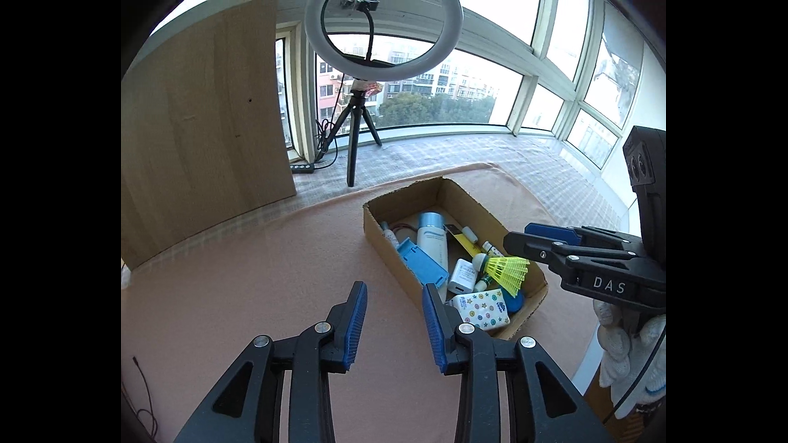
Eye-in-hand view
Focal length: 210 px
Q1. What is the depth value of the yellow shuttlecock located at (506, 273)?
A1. approx. 0.258 meters

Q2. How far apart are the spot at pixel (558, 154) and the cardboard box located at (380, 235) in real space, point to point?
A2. approx. 1.136 meters

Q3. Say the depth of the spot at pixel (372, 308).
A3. approx. 0.265 meters

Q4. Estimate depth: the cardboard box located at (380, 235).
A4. approx. 0.274 meters

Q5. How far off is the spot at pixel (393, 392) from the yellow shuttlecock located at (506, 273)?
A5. approx. 0.215 meters

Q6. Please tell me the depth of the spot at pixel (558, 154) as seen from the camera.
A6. approx. 0.821 meters

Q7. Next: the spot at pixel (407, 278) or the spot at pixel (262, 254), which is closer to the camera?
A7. the spot at pixel (407, 278)

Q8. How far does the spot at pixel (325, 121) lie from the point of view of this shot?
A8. approx. 0.396 meters

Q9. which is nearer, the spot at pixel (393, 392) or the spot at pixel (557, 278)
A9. the spot at pixel (393, 392)

